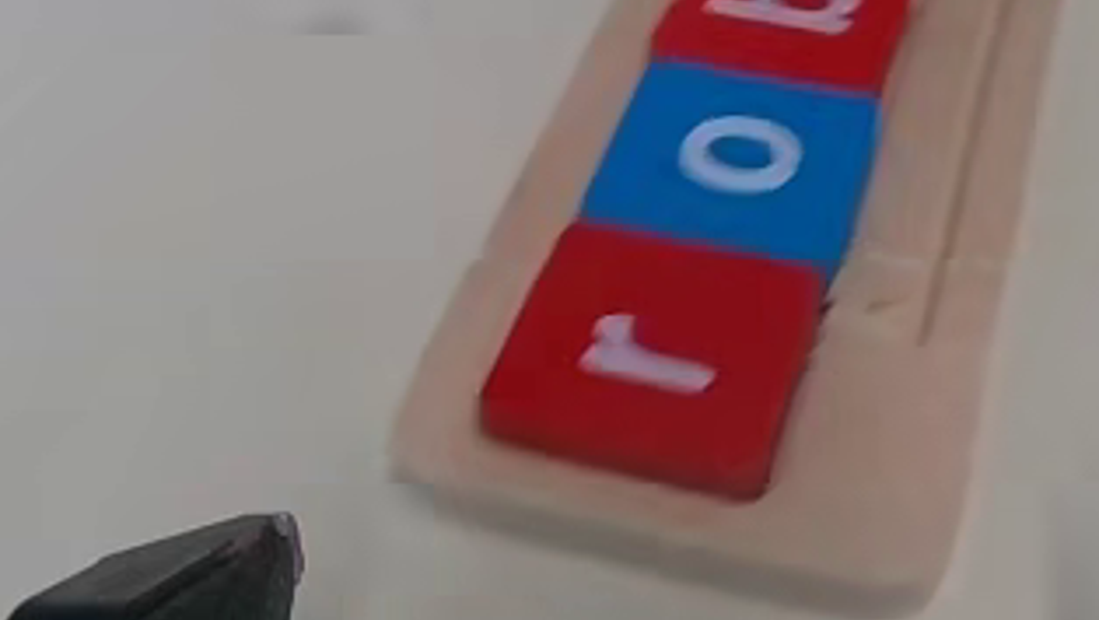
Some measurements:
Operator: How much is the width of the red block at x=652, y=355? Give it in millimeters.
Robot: Something like 32 millimeters.
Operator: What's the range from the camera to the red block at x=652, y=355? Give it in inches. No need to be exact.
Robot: The red block at x=652, y=355 sits about 6 inches away.
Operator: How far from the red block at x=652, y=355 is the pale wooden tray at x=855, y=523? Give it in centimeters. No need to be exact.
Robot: Somewhere around 3 centimeters.
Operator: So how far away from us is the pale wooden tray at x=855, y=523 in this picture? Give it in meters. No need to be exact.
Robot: Looks like 0.15 meters.
